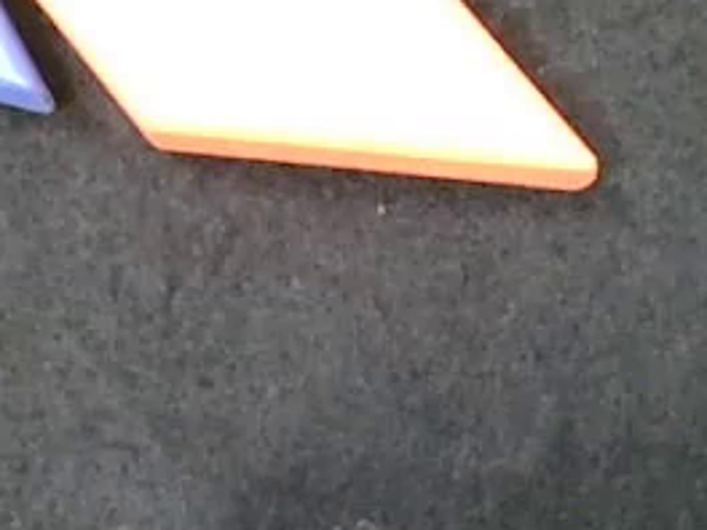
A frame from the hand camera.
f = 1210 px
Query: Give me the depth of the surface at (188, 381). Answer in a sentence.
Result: The surface at (188, 381) sits about 13.7 cm away.
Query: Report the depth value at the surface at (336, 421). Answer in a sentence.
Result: It's 13.5 cm away.
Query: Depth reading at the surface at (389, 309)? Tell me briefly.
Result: 13.7 cm or so.
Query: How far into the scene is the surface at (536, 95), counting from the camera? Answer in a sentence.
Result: The surface at (536, 95) sits about 13.7 cm away.
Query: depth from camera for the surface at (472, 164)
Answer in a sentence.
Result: The camera is 13.6 cm from the surface at (472, 164).
